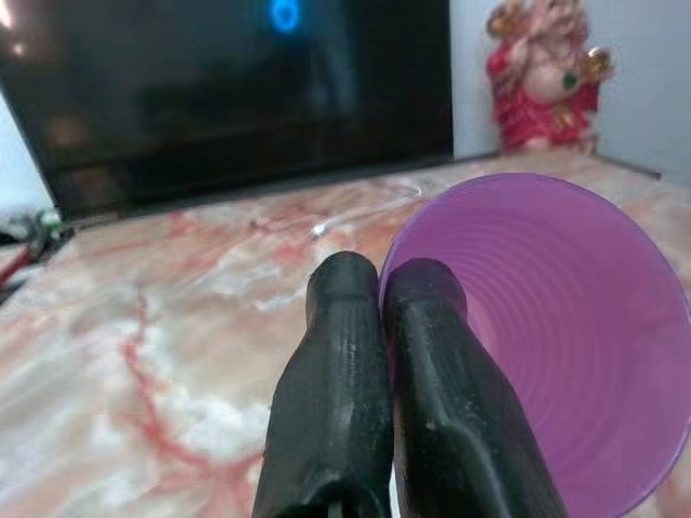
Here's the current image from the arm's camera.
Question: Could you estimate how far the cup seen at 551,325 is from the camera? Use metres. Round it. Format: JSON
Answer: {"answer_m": 0.13}

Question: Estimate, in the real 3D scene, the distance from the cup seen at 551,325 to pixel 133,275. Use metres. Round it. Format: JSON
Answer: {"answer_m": 0.54}

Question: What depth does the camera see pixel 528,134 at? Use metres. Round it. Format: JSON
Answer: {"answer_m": 1.17}

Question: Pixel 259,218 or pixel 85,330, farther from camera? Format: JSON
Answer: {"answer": "pixel 259,218"}

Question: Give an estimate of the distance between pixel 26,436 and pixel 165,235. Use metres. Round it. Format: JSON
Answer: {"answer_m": 0.39}

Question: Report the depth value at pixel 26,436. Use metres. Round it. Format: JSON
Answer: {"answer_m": 0.32}

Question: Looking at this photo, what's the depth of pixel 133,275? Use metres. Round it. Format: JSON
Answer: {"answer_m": 0.56}

